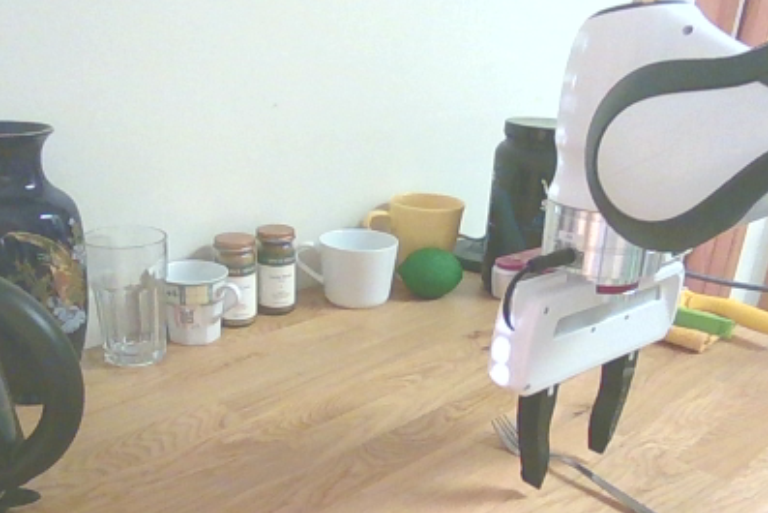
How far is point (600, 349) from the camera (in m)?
0.577
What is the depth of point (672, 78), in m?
0.381
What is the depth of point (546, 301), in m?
0.512
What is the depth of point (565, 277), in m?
0.532
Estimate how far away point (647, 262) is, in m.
0.530
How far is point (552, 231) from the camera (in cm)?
54.6
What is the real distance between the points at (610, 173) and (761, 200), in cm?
7.8
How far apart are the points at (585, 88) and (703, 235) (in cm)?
15.3
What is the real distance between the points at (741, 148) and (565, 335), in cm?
19.9
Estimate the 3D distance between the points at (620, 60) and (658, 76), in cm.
10.2
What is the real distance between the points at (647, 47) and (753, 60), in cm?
12.7
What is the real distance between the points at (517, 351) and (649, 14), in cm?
22.6
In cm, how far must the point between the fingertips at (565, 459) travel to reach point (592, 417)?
4.8
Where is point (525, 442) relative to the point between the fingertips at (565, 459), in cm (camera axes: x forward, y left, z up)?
-4.0, 4.3, 1.9
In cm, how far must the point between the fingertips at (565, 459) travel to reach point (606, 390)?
6.8
